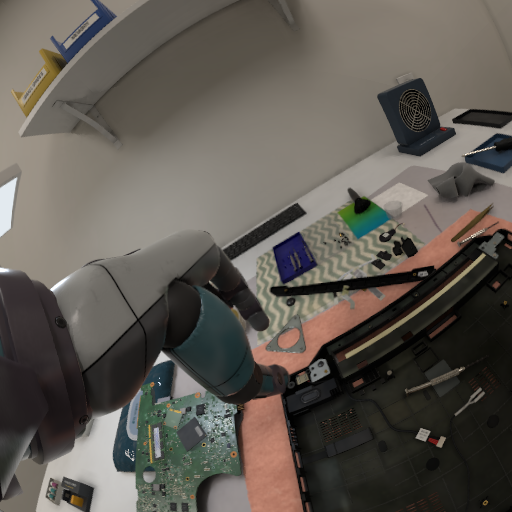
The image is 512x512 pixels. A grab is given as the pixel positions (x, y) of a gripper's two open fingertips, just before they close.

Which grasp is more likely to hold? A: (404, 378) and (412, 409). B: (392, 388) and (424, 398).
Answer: A

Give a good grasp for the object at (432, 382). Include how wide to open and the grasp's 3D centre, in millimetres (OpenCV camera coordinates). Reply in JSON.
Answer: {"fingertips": [[419, 370], [429, 403]], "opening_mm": 37, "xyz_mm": [157, 121, 161]}

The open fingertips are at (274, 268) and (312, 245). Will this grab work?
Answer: Yes

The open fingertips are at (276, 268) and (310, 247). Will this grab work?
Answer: Yes

